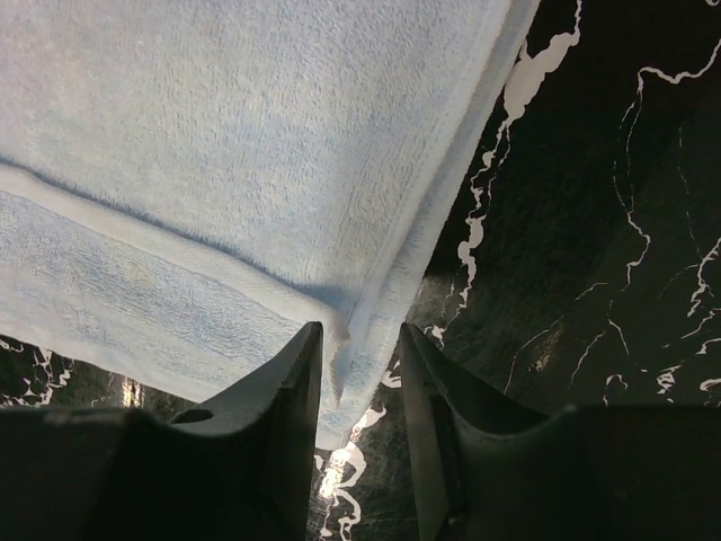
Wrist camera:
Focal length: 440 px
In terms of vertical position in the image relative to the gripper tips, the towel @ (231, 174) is further up.
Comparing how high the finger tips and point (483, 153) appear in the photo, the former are lower.
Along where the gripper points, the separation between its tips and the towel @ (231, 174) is 5.4 cm.
